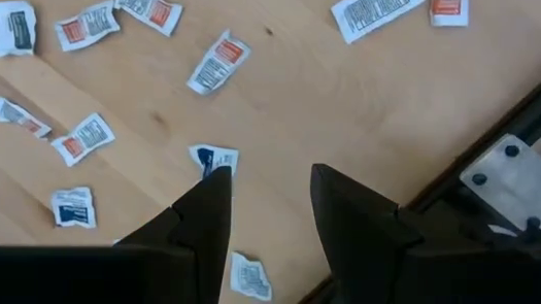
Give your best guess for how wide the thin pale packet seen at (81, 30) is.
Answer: 0.029 m.
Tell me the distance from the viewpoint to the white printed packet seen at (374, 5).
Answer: 0.260 m.
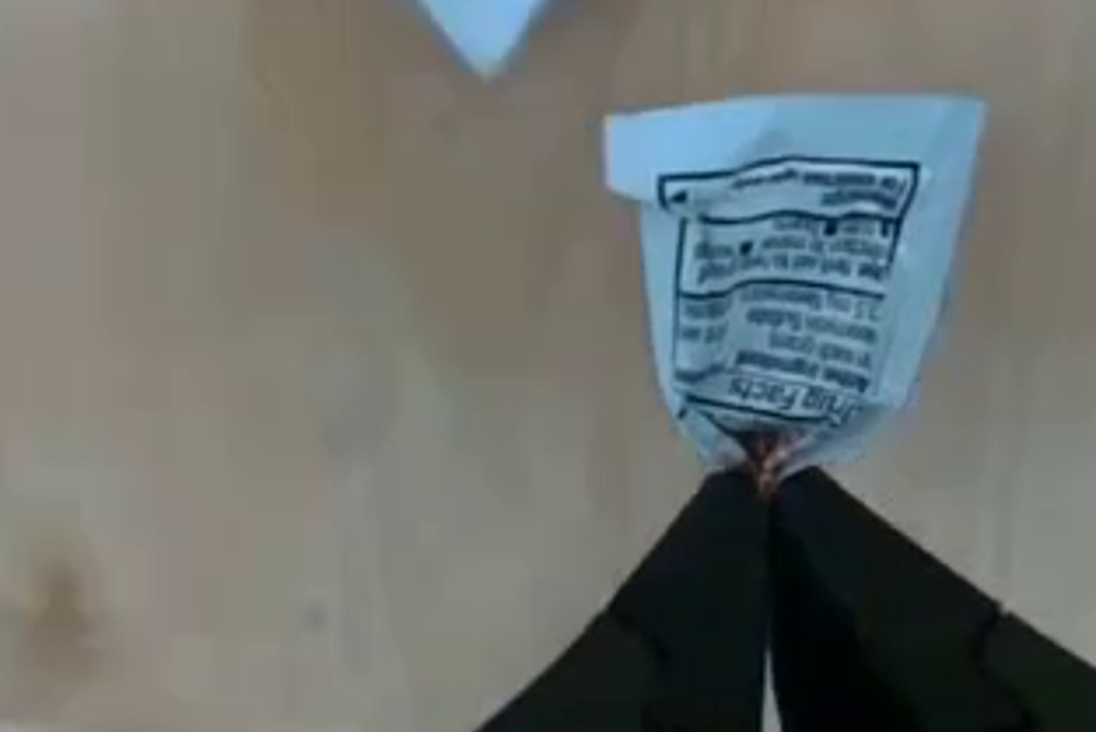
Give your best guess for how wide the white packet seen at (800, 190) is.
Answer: 0.027 m.
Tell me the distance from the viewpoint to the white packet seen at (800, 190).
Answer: 0.099 m.
